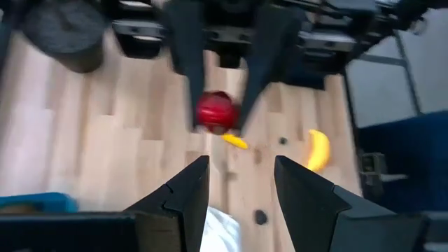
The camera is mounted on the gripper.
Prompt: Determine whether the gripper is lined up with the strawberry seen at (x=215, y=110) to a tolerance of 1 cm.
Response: No

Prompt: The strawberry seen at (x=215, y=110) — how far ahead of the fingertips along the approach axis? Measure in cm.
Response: 1.6 cm

